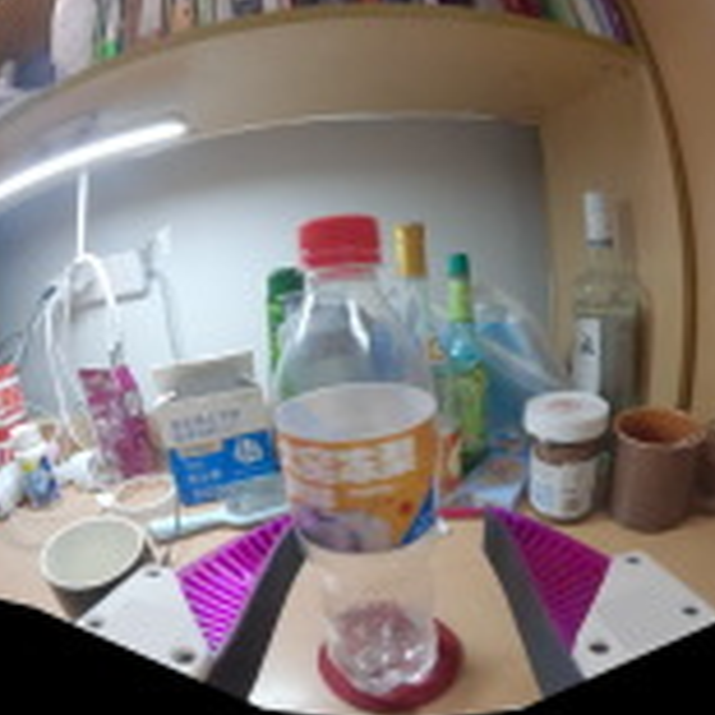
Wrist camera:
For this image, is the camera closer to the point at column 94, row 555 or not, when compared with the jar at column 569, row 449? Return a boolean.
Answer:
True
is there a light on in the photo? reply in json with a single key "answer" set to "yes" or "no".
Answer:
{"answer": "yes"}
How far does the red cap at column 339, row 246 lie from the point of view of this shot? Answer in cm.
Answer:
Around 11.6 centimeters.
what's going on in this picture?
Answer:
a gripper with purple ribbed fingers is facing a clear plastic bottle on a cluttered desk, with more bottles, a jar, mugs and a box behind it.
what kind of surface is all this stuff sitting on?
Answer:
a light wooden desk
